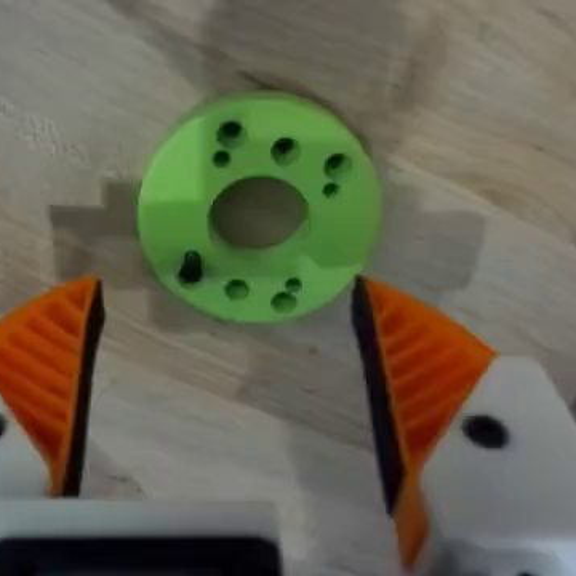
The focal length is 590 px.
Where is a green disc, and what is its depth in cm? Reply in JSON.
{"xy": [260, 135], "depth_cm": 19.6}
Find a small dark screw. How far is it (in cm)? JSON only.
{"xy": [192, 269], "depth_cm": 21.9}
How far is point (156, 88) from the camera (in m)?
0.21
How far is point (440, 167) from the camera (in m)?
0.22
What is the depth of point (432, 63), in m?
0.20
